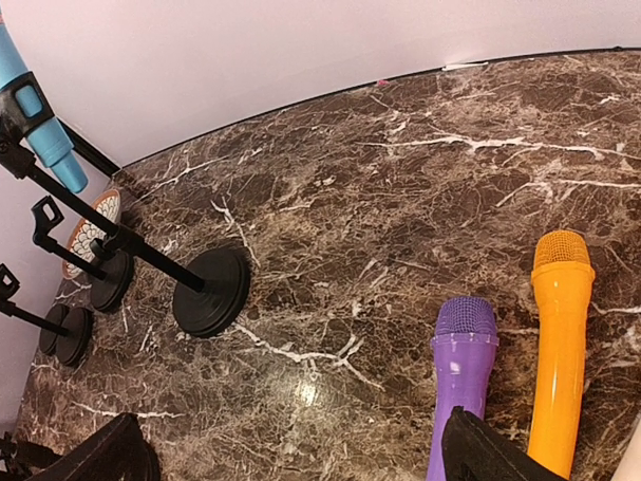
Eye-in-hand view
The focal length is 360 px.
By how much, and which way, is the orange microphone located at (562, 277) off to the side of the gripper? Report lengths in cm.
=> 17.6 cm right.
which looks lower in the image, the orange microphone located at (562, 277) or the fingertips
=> The fingertips.
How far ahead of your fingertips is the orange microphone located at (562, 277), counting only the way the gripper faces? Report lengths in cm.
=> 10.6 cm.
